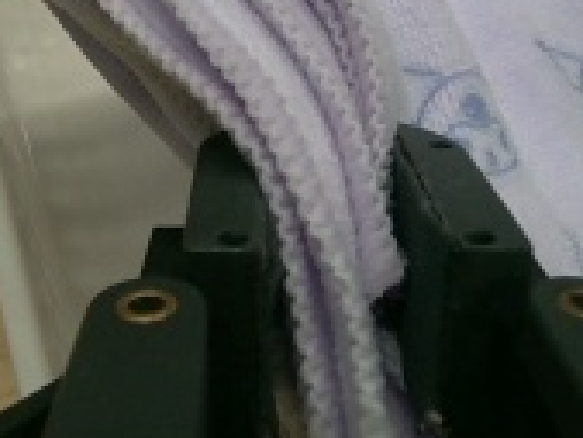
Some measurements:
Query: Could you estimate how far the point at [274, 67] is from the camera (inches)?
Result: 4 inches
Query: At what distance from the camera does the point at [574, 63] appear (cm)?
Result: 16 centimetres
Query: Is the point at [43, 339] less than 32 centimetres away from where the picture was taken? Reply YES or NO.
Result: YES
